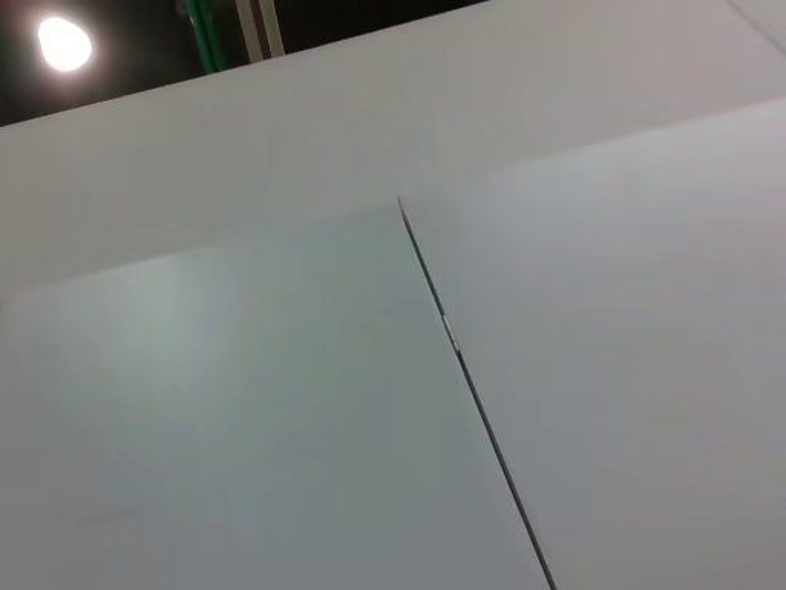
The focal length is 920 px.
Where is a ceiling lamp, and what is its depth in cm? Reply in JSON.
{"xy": [65, 45], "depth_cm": 289.6}
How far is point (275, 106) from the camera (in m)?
1.09
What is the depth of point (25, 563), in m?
0.69
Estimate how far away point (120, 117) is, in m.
1.15
